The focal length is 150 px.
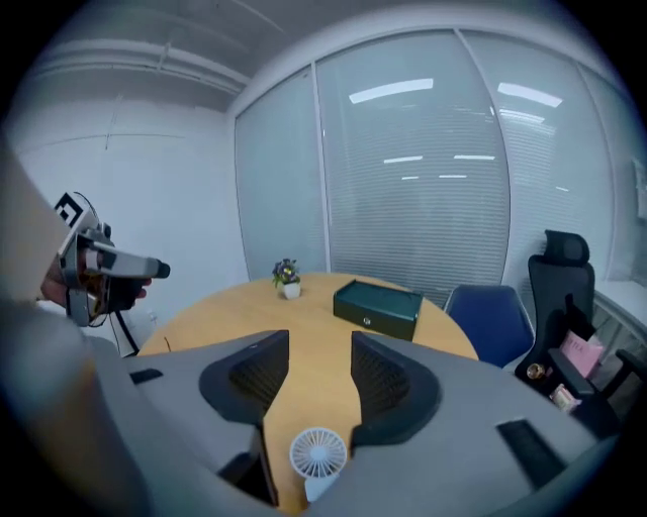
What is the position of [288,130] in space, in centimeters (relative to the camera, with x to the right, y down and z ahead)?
(-25.3, -103.2, 102.4)

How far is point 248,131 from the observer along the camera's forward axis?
4.154ft

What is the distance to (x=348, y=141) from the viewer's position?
82.7 cm

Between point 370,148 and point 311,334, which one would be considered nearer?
point 311,334

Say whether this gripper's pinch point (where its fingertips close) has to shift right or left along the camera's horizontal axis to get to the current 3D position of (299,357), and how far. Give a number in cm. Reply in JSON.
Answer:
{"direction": "left", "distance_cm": 4.1}

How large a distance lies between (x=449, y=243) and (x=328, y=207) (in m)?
0.773

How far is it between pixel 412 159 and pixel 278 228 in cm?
111.8

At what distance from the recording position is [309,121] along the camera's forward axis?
91.1 cm

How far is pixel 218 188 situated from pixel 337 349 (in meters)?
1.981

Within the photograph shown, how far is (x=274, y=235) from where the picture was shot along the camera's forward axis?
1361mm

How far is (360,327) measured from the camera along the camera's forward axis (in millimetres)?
414

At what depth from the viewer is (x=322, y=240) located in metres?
1.097

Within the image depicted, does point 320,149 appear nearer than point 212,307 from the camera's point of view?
No

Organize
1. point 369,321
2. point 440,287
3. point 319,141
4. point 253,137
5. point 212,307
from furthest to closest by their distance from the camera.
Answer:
point 253,137
point 319,141
point 440,287
point 212,307
point 369,321

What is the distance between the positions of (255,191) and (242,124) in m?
0.888

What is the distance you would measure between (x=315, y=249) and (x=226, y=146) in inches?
69.13

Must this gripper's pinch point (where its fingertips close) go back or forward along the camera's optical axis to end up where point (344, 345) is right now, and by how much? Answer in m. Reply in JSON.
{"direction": "forward", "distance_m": 0.250}

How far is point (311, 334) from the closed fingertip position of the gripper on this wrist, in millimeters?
344

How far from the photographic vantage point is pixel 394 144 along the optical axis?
27.47 inches

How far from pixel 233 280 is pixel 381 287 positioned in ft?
5.808

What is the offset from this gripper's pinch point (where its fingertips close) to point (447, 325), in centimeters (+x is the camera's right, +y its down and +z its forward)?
(38.4, 15.0, 24.6)

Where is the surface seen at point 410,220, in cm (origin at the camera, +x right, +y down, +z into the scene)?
(50.5, -20.3, 76.3)

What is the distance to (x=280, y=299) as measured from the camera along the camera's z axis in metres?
0.617

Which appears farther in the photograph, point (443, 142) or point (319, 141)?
point (319, 141)

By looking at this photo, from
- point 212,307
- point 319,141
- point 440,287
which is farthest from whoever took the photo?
point 319,141

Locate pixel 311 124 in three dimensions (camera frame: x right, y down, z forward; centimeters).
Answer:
(-5.8, -97.0, 91.0)

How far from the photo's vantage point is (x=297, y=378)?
273mm
